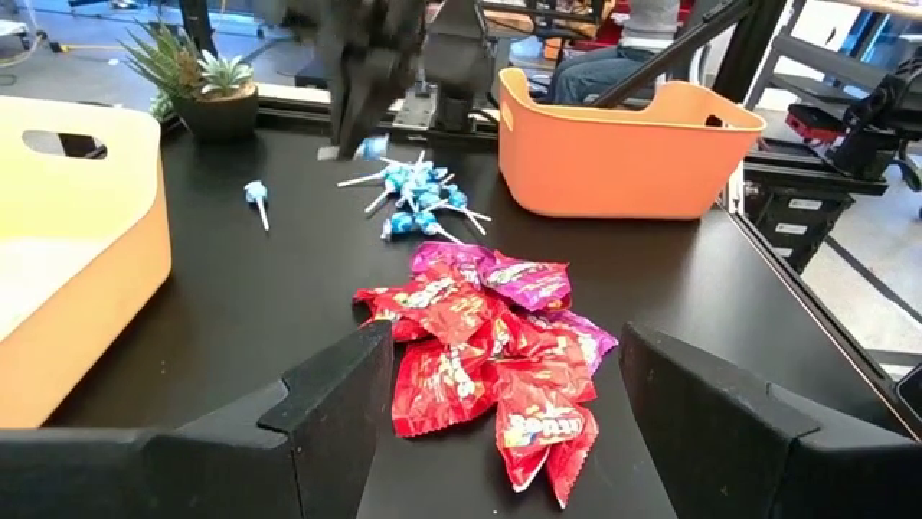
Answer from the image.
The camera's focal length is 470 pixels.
(1) What is the longest measurement of the purple packet at (533, 283)? I need it in cm. A rough figure will do. Digits only.
Solution: 7
(2) Roughly how far is the yellow bin at (84, 232) from the purple packet at (533, 283) in the actual scene? I need it in cm. A rough figure will do. Digits only.
Solution: 37
